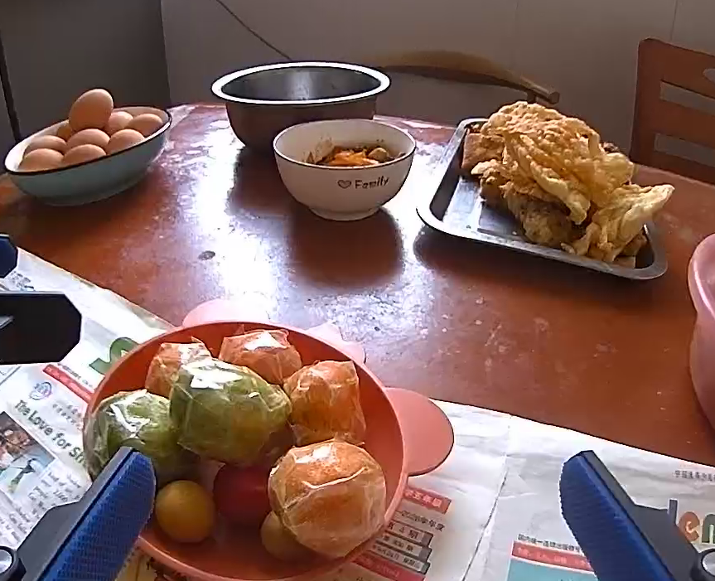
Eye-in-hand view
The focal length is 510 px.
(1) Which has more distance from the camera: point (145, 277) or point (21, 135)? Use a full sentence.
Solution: Of point (21, 135) and point (145, 277), the one sitting further away is point (21, 135).
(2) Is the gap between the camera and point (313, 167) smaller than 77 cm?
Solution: Yes
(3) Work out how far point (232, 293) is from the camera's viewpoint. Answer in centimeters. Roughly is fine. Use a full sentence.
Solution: Point (232, 293) has a depth from the camera of 33 cm.
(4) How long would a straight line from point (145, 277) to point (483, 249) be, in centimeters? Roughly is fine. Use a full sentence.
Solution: The real-world distance between point (145, 277) and point (483, 249) is approximately 25 cm.
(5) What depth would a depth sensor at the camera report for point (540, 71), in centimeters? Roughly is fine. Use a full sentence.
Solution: The distance between the lens and point (540, 71) is 107 cm.
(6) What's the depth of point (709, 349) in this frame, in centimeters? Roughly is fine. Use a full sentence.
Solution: Relative to the camera, point (709, 349) sits at a depth of 24 cm.
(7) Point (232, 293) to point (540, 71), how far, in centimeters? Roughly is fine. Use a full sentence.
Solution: Measured in 3D, the distance from point (232, 293) to point (540, 71) is 104 cm.
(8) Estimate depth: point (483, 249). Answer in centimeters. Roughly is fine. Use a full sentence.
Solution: Measured from the camera, point (483, 249) is 38 cm away.
